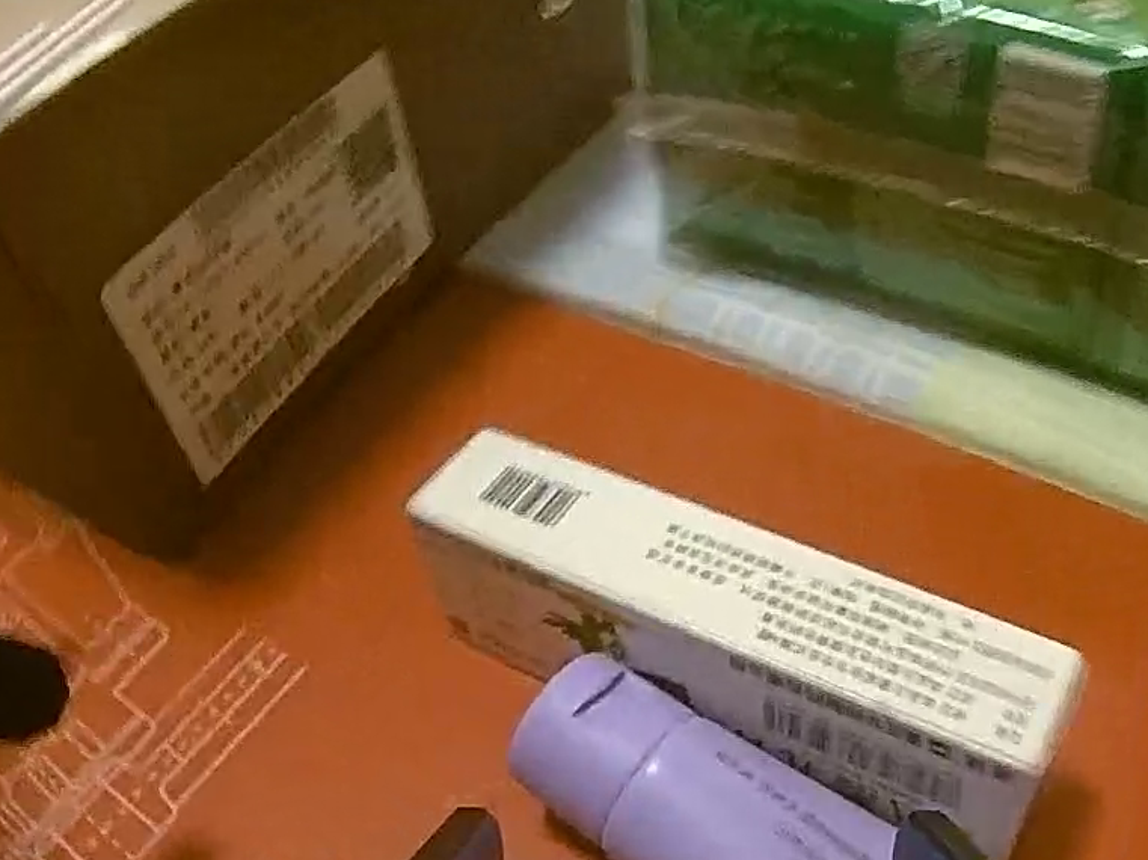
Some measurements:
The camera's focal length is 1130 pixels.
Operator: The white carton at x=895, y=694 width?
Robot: 3.4 cm
